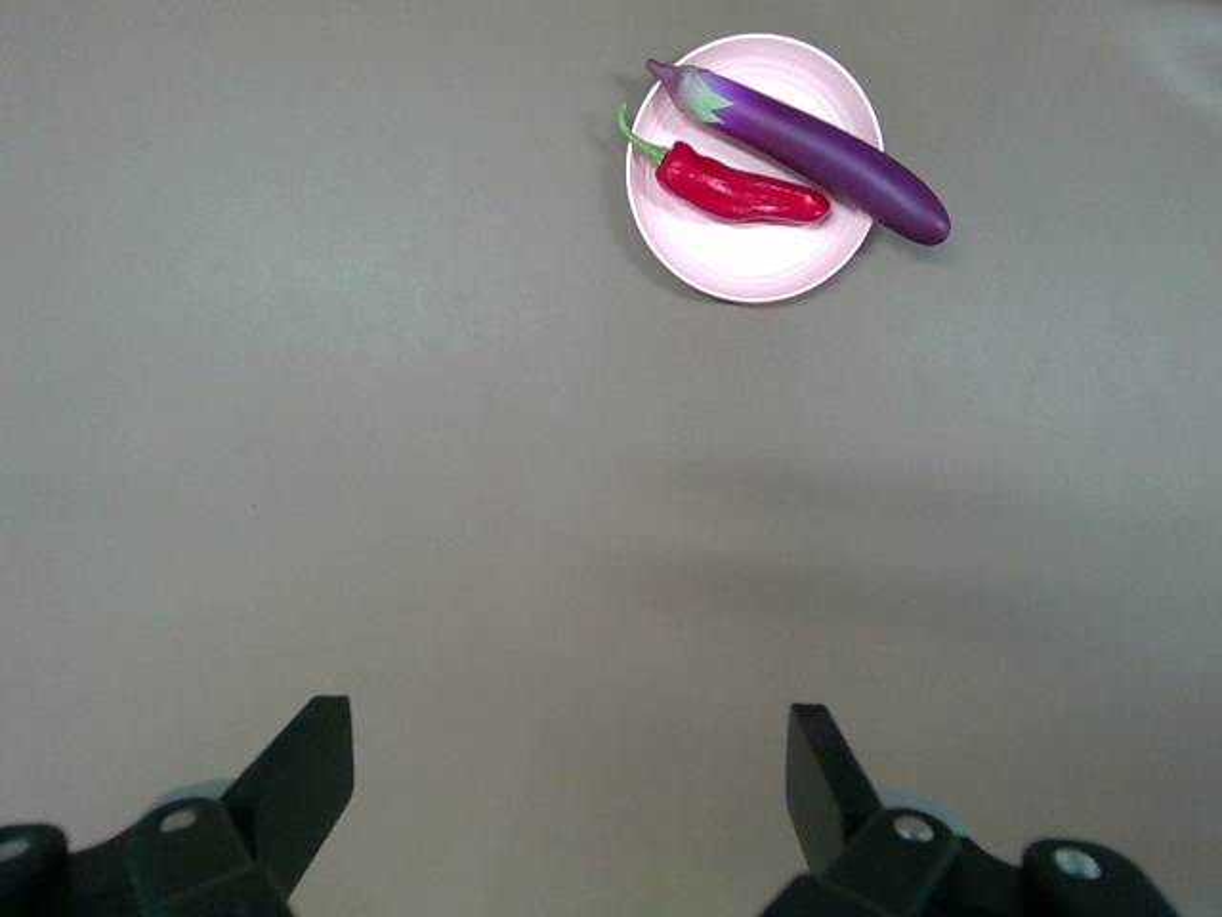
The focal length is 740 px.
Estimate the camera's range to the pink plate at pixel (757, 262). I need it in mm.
590 millimeters
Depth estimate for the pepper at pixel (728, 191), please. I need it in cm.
55.2 centimeters
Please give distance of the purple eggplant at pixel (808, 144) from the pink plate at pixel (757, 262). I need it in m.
0.094 meters
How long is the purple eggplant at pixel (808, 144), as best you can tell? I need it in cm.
25.1 centimeters
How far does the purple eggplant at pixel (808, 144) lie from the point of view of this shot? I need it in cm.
53.5 centimeters
